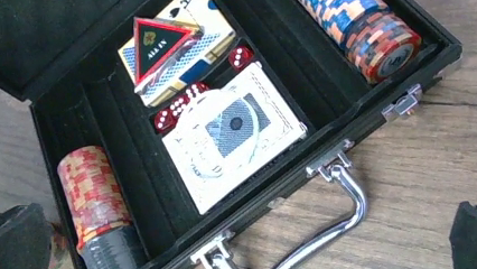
Query: To get the silver handle sliding toward the silver hinge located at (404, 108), which side of it do I hit, right or left, camera view?
(a) left
(b) right
Result: a
Query: If a gripper meant to grasp the leftmost of the red-black triangle or the silver hinge in the image slipped onto the other one, which did it end up grasping?
(a) the red-black triangle
(b) the silver hinge
Result: b
Query: In a 1x2 grid whose cells are indexed by increasing x, which cell contains the red-black triangle, column 1 or column 0?
(a) column 1
(b) column 0
Result: b
